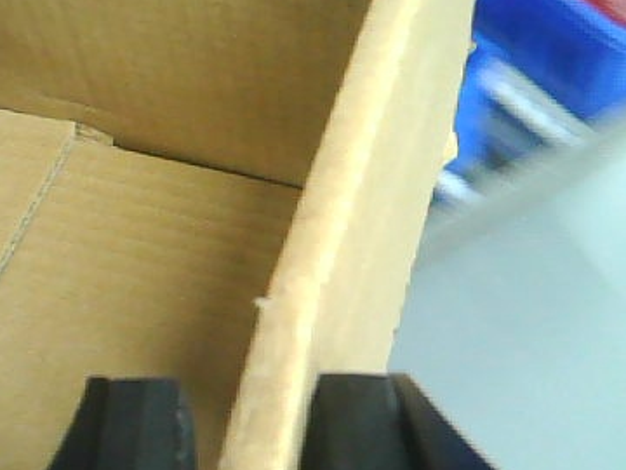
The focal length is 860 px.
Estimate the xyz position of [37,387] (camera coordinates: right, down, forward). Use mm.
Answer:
(-99, 55, 303)

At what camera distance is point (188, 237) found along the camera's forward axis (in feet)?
1.112

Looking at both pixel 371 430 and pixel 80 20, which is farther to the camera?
pixel 80 20

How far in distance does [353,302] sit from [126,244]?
22.0 cm

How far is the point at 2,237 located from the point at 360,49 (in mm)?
246

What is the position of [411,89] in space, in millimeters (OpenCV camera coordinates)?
(17, -25, 148)

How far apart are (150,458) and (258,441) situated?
0.038 feet

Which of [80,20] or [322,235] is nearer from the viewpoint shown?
[322,235]

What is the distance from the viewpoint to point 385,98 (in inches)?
4.98

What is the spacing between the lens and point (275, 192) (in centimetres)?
34.8

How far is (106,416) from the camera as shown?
0.097 meters

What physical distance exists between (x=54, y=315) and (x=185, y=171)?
0.080 meters

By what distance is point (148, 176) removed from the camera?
1.157 feet

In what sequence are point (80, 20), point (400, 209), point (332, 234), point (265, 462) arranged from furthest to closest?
point (80, 20) > point (400, 209) > point (332, 234) > point (265, 462)

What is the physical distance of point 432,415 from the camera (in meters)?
0.101

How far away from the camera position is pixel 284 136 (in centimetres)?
32.5

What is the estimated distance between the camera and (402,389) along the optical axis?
0.106m

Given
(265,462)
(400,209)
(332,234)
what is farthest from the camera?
(400,209)

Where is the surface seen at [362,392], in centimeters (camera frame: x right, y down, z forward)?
(0.6, 1.9, 10.4)

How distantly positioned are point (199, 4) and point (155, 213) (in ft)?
0.322

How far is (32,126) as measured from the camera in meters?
0.363

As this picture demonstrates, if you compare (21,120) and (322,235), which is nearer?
(322,235)

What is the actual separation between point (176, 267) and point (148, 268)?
11mm
